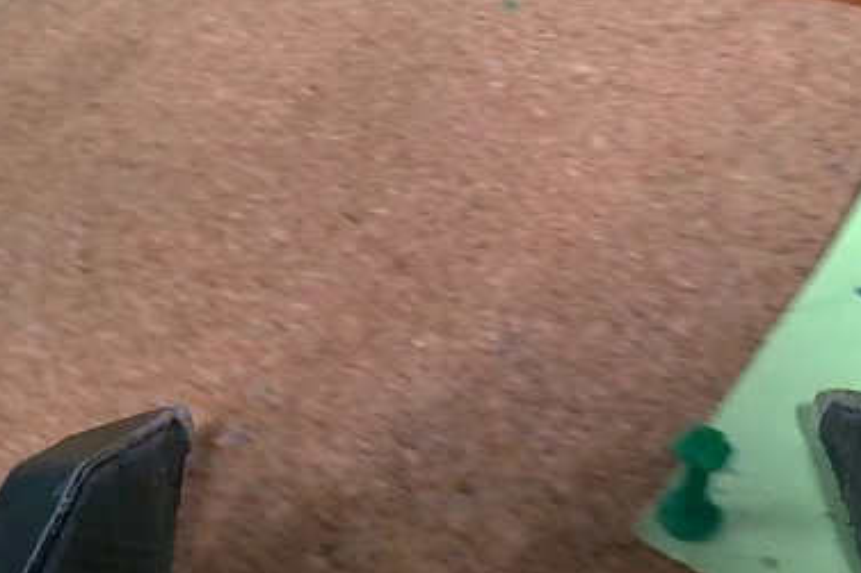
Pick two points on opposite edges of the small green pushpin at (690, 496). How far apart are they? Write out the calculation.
Physical span ≈ 1.4 cm
Edges: (685, 542), (700, 428)
Span in pixels = √((700 - 685)² + (542 - 428)²) = 115 px
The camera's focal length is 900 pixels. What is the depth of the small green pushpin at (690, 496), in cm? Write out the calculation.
Depth = focal length · physical span / span in pixels = 900 · 1.4 / 115 = 11.0 cm
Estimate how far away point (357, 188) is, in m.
0.150
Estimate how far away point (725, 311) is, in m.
0.125
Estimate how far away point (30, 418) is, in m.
0.122
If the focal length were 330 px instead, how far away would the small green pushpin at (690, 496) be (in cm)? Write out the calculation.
Depth = focal length · physical span / span in pixels = 330 · 1.4 / 115 = 4.0 cm
